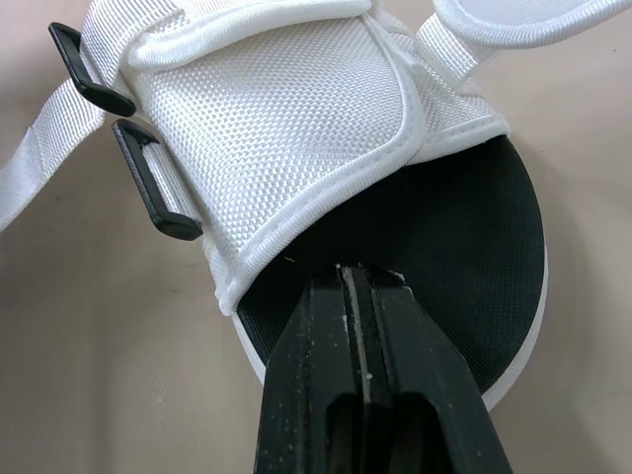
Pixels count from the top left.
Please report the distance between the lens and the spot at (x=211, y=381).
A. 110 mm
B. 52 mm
A.
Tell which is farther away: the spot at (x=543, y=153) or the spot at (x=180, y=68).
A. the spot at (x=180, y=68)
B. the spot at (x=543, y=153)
B.
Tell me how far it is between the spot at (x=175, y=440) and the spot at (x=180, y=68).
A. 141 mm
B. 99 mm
B.
